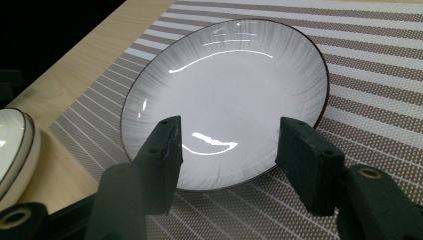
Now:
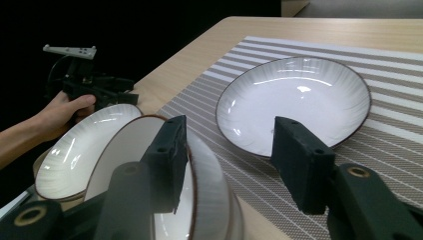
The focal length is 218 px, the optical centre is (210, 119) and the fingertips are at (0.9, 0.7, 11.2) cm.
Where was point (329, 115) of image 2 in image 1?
[276, 103]
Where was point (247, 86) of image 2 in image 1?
[171, 68]
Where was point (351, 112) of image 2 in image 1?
[305, 97]
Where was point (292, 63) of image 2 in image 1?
[222, 31]
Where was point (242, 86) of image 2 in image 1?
[164, 68]
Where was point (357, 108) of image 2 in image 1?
[312, 91]
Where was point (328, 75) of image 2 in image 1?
[274, 43]
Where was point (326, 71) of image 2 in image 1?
[272, 37]
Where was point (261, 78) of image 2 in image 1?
[190, 54]
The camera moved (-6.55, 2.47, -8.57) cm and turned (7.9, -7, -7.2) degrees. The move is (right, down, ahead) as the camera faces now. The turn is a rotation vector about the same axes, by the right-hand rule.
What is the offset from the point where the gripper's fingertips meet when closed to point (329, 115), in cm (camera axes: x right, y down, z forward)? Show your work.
In image 1: (276, 103)
Lens distortion: small
Corrected for the turn = (276, 103) rotated by (-7.9, 7, 7.2) degrees = (306, 144)
Shift in y = 144 - 115 = 29 px
Pixels from centre = 144 - 119 = 25 px
Depth = (focal length * move down - pixels from centre * move ahead) / shift = (218 * 2.47 - 25 * (-8.57)) / 29 = (538.46 - (-214.25)) / 29 = 752.71 / 29 = 26.0 cm
Right of the camera ~ 14.4 cm
Down from the camera ~ -0.4 cm
Offset = (right, down, depth) - fingertips = (14.4, -0.4, 26.0) - (0.9, 0.7, 11.2) = (13.5, -1.1, 14.8) cm
Would the fingertips close on that exact spot? no
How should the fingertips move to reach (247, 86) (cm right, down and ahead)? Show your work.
In image 1: (171, 68)
Lens distortion: small
Corrected for the turn = (171, 68) rotated by (-7.9, 7, 7.2) degrees = (203, 97)
Shift in x = 203 - 247 = -44 px
Pixels from centre = 203 - 210 = -7 px
Depth = (focal length * move right - pixels from centre * move ahead) / shift = (218 * (-6.55) - (-7) * (-8.57)) / (-44) = (-1427.9 - 59.99) / (-44) = -1487.89 / (-44) = 33.8 cm
Right of the camera = (x - centre x) * depth / focal length = (247 - 210) * 33.8 / 218 = 5.7 cm
Down from the camera = (y - centre y) * depth / focal length = (86 - 119) * 33.8 / 218 = -5.1 cm
Offset = (right, down, depth) - fingertips = (5.7, -5.1, 33.8) - (0.9, 0.7, 11.2) = (4.8, -5.8, 22.6) cm
Would the fingertips close on that exact spot? no
